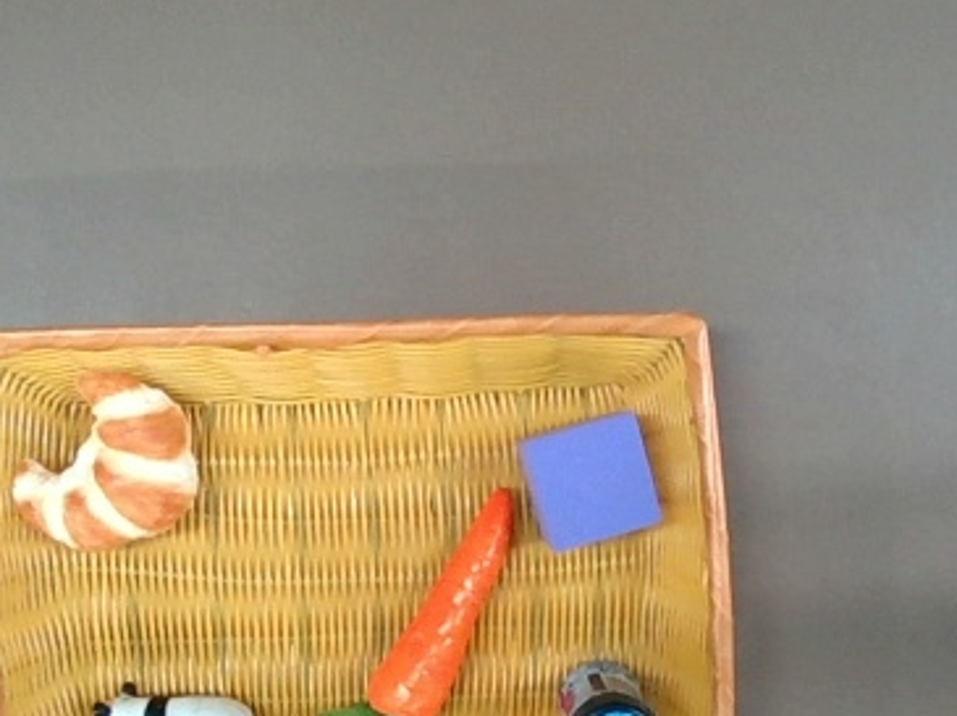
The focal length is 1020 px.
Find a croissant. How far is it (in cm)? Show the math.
Pixel: (127, 489)
Endpoints: (64, 543), (166, 397)
Apparent size = √((166 - 64)² + (543 - 397)²) = 178 px
True size ≈ 9.5 cm
Distance from the camera = focal length × true size / apparent size = 1020 × 9.5 / 178 = 54.4 cm
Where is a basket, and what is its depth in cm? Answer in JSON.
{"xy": [352, 447], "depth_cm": 58.2}
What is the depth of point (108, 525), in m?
0.535
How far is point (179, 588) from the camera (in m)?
0.582
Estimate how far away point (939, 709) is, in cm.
62.0
